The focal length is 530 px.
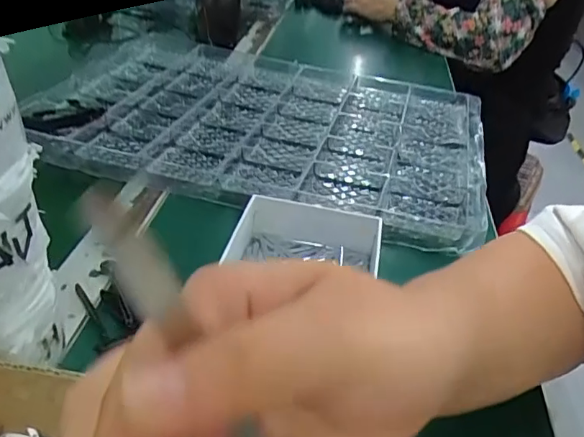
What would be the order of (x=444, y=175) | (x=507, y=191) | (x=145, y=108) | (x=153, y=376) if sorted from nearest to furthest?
(x=153, y=376)
(x=444, y=175)
(x=145, y=108)
(x=507, y=191)

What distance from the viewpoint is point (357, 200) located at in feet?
1.49

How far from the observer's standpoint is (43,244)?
277 mm

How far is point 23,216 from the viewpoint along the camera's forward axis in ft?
0.83

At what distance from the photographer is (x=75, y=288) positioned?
0.37m

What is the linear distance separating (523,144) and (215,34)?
2.246ft

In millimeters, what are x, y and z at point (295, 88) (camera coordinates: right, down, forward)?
(5, -159, 643)

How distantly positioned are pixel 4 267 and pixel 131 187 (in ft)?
0.78

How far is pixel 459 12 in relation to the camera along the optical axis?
91.1 cm

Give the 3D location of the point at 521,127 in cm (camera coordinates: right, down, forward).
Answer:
(46.2, -18.3, 105.9)

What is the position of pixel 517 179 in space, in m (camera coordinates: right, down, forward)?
(0.526, -0.092, 1.230)

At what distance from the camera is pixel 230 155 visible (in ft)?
1.63

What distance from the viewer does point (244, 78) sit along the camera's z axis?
65.9 cm

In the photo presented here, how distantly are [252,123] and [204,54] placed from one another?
19.3 cm

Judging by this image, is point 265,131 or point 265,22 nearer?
point 265,131

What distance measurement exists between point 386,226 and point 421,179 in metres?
0.10

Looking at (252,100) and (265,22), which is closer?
(252,100)

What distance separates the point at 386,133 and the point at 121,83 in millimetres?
307

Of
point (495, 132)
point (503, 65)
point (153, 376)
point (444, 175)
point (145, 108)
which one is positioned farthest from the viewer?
point (495, 132)

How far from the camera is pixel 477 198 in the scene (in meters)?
0.45

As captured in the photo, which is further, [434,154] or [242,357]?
[434,154]

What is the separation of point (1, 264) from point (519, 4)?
86.1 cm

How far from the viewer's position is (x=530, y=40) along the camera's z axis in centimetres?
88.9
